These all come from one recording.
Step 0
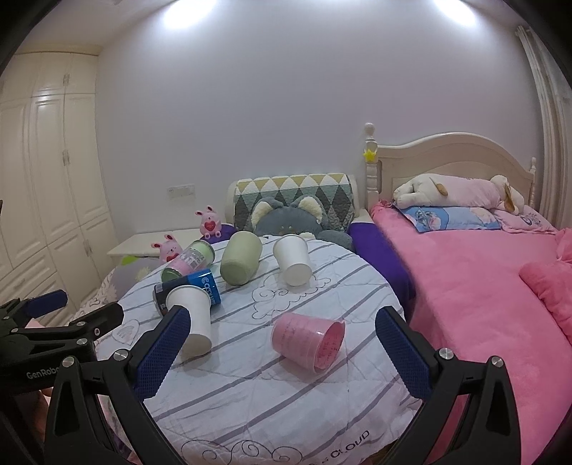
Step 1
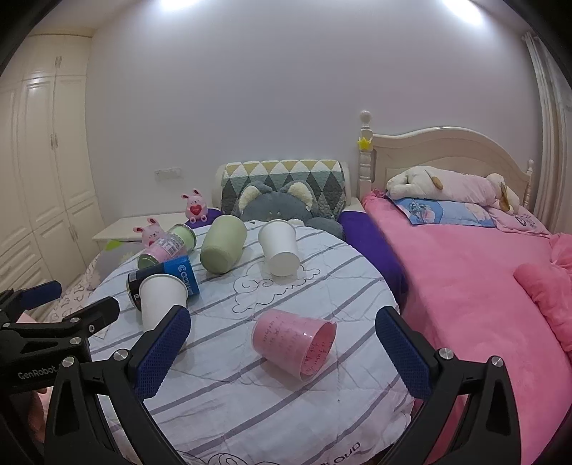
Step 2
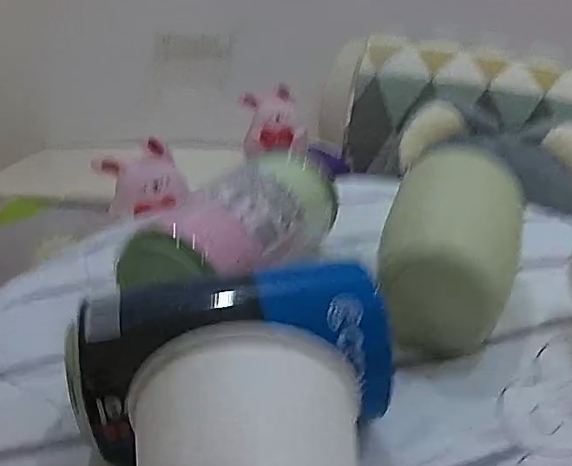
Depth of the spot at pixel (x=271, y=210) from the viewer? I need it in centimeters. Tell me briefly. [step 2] Maybe 27.1 centimetres.
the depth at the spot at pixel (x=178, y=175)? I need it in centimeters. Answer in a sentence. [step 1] Its depth is about 134.9 centimetres.
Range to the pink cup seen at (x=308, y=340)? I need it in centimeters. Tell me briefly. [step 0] Around 21.7 centimetres.
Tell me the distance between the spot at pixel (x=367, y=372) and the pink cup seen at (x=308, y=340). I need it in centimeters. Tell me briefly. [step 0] 8.6 centimetres
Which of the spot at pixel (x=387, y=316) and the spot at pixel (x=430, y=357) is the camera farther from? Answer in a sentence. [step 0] The spot at pixel (x=387, y=316) is more distant.
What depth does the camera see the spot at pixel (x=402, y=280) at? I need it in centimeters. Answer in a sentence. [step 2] It's 24.3 centimetres away.
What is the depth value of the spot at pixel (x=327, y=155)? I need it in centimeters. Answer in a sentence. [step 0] I'd estimate 120.9 centimetres.
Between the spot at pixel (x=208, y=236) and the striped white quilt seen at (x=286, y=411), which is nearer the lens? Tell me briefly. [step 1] The striped white quilt seen at (x=286, y=411), it seems.
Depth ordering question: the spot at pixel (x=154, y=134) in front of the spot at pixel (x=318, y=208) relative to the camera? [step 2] no
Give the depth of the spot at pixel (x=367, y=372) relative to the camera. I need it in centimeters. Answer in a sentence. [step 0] Its depth is about 21.3 centimetres.
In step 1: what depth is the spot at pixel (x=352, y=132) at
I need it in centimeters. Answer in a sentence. It's roughly 110.0 centimetres from the lens.
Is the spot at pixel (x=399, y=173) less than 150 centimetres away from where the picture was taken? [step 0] yes
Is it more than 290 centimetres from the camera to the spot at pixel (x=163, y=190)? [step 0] no
